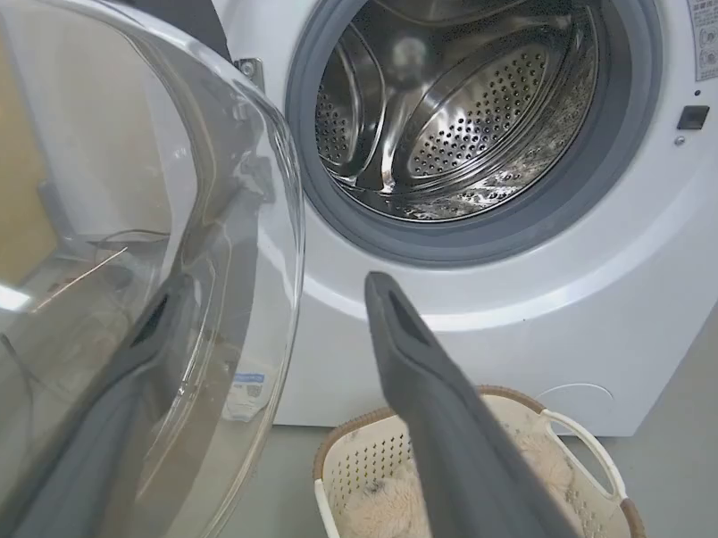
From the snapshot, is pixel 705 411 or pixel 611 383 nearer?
pixel 611 383

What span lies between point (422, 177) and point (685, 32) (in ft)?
1.535

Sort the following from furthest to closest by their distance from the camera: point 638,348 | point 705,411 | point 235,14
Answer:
point 705,411 > point 638,348 > point 235,14

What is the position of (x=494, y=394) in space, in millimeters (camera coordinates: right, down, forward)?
(168, 160, 587)

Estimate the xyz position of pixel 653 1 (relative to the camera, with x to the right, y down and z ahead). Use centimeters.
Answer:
(23.9, -21.8, 37.7)

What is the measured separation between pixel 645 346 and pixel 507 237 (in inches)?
9.19

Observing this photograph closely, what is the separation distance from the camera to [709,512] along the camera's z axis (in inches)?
24.74

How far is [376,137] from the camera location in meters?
0.814

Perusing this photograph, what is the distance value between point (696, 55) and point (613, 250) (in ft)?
0.651

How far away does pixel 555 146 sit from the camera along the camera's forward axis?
51.4 cm

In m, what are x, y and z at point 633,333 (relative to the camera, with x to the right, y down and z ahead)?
(0.321, 0.076, 0.565)

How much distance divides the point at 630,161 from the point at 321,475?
1.479 ft

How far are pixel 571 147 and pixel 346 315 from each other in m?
0.308

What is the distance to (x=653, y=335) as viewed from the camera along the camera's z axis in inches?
22.32

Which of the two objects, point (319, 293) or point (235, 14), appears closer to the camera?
point (235, 14)

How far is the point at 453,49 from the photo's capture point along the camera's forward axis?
70.7 cm

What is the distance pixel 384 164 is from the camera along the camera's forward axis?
2.771 ft

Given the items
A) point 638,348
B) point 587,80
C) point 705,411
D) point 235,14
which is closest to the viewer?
point 235,14

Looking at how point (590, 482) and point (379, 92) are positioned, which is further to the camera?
point (379, 92)

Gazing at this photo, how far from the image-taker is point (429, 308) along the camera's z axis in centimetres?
55.3

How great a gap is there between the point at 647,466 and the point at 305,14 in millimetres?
745

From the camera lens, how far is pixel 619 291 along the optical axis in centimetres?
52.7

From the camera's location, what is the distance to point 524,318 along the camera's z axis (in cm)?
54.5
